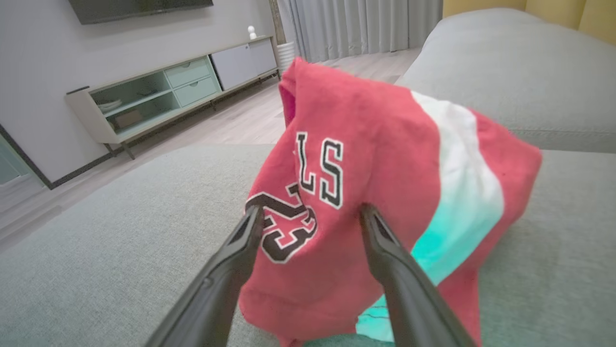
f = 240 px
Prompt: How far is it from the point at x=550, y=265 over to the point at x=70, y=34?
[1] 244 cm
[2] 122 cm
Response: 1

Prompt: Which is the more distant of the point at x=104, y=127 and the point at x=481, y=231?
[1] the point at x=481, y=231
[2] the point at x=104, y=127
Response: 2

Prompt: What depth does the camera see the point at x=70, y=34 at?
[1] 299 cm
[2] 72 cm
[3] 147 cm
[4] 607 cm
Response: 3

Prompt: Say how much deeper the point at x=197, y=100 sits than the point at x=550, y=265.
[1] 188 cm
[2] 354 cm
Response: 1

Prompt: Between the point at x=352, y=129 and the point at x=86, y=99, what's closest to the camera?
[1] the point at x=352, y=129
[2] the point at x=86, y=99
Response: 1

